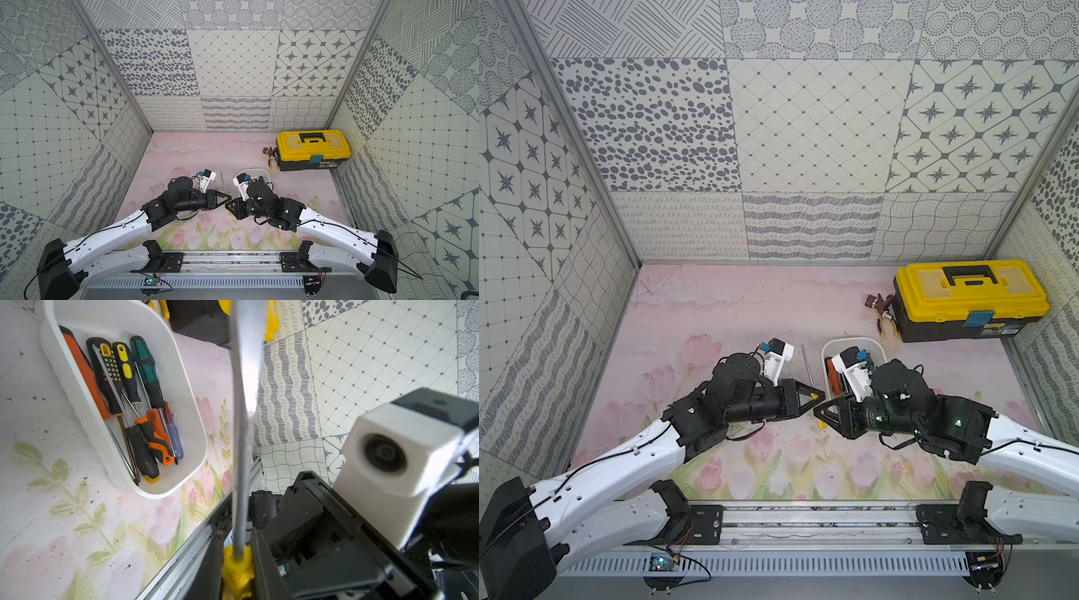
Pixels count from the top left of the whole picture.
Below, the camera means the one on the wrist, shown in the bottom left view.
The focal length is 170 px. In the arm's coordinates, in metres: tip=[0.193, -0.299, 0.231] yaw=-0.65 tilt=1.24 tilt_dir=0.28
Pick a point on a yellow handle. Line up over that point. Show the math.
Yellow handle: pixel (237, 567)
Where the gripper would land: (75, 531)
Gap right in the image ~ -0.024 m (measured parallel to the ground, though from here the point appears right of the landing spot)
Gap up in the image ~ -0.007 m
Image right, in the arm's axes = (cos(yaw), sin(yaw)) = (cos(-0.65), sin(-0.65)) = (0.796, -0.605)
Image up, in the arm's axes = (-sin(yaw), cos(yaw)) = (0.605, 0.796)
Move = gap right * image right + gap up * image up = -0.024 * (0.796, -0.605) + (-0.007) * (0.605, 0.796) = (-0.023, 0.009) m
Target = tip + move = (0.193, -0.299) + (-0.023, 0.009) = (0.170, -0.290) m
Distance to move = sqrt((-0.023)**2 + 0.009**2) = 0.025 m
Lined up to begin with (within 0.02 m)? 0.025 >= 0.02, so no
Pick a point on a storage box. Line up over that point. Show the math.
Storage box: pixel (186, 385)
Where the gripper would land: (75, 531)
Gap right in the image ~ 0.071 m
Gap up in the image ~ 0.219 m
Image right, in the arm's axes = (cos(yaw), sin(yaw)) = (cos(-0.65), sin(-0.65)) = (0.796, -0.605)
Image up, in the arm's axes = (-sin(yaw), cos(yaw)) = (0.605, 0.796)
Move = gap right * image right + gap up * image up = 0.071 * (0.796, -0.605) + 0.219 * (0.605, 0.796) = (0.189, 0.131) m
Target = tip + move = (0.193, -0.299) + (0.189, 0.131) = (0.382, -0.168) m
Distance to move = sqrt(0.189**2 + 0.131**2) = 0.230 m
Lined up to begin with (within 0.02 m)? 0.230 >= 0.02, so no
